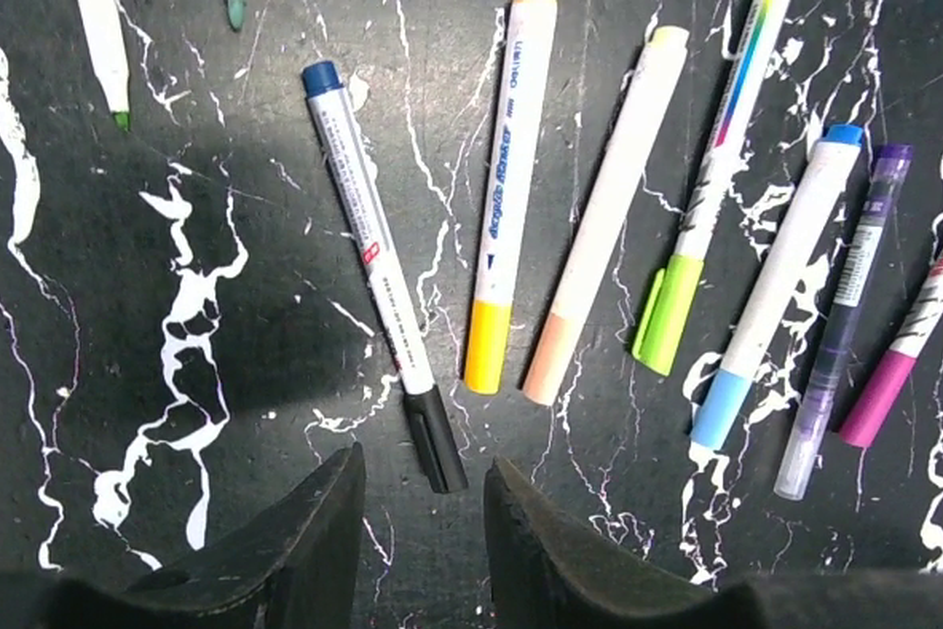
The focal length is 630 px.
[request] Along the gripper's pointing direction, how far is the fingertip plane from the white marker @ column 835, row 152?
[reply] 0.117 metres
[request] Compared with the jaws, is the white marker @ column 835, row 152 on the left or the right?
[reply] right
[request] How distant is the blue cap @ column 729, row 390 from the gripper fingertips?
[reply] 0.144 metres
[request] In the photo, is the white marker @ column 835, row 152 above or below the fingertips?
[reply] above
